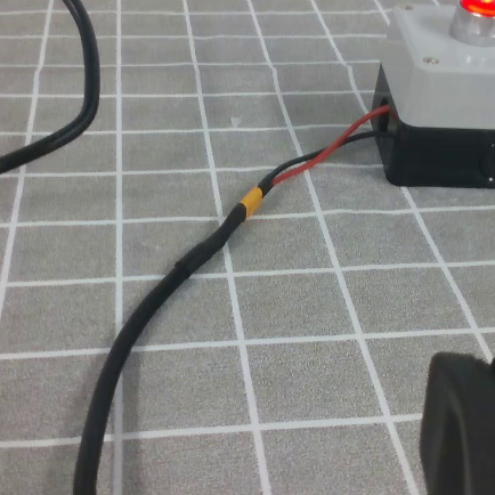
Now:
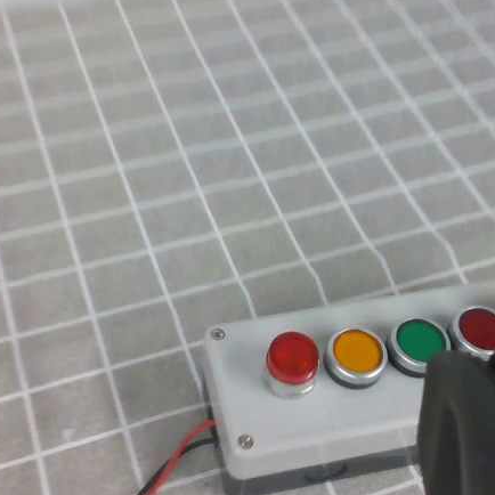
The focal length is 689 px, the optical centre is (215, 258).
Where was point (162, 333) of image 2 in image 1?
[335, 80]
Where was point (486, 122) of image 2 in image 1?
out of view
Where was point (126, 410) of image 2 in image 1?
[292, 118]
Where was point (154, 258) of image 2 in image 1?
[332, 40]
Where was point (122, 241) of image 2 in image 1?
[303, 27]
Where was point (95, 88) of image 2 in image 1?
out of view
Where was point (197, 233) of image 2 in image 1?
[377, 32]
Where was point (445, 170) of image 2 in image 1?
out of view
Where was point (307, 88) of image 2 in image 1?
out of view
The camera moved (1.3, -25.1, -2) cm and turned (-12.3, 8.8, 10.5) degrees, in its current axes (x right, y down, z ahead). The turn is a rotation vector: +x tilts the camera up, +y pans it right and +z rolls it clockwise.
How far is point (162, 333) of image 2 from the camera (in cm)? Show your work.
Match in image 1: (335, 80)
Lens distortion: small
With the camera's turn undone = (335, 80) rotated by (12.3, -8.8, -10.5) degrees = (183, -97)
Disparity in y = -97 − 333 = -430 px
Pixels from centre = -97 − 258 = -355 px
Depth = (focal length × move down − pixels from centre × move ahead) ÷ disparity = (689 × (-25.1) − (-355) × (-2)) ÷ (-430) = (-17293.9 − 710) ÷ (-430) = -18003.9 ÷ (-430) = 41.9 cm
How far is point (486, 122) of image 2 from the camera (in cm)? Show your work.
Match in image 1: out of view, so can't triangulate
Estimated depth ≈ 53.3 cm
